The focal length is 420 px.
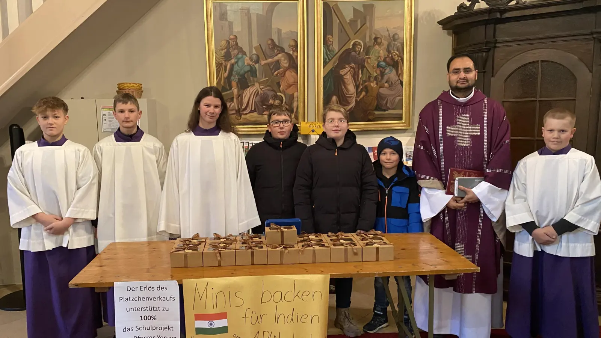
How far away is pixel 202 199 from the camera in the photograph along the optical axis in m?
3.22

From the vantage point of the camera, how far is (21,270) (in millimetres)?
3932

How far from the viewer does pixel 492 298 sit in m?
3.25

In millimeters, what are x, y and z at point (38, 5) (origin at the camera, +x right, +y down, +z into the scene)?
(-2381, -1490, 3850)

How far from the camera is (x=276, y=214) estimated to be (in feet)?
11.3

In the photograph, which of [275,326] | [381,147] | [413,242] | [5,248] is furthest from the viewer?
[5,248]

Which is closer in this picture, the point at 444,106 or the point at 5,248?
the point at 444,106

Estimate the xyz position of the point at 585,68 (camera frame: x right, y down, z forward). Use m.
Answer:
(2.49, -0.88, 3.70)

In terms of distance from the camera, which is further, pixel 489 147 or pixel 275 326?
pixel 489 147

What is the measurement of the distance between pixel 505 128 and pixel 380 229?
46.0 inches

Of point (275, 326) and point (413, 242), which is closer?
point (275, 326)

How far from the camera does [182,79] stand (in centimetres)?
473

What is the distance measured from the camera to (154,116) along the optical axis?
180 inches

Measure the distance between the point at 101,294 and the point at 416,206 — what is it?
2565 mm

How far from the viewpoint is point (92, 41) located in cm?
420

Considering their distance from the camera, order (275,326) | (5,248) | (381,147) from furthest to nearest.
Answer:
(5,248) → (381,147) → (275,326)

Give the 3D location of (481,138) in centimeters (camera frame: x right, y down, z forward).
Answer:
(131, -22, 306)

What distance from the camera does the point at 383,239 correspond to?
2.49m

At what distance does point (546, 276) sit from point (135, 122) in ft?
10.5

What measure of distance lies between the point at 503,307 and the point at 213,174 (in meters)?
2.97

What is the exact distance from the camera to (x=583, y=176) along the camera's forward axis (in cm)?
284

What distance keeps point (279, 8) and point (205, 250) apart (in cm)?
321

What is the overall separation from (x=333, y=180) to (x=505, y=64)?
2.19 m
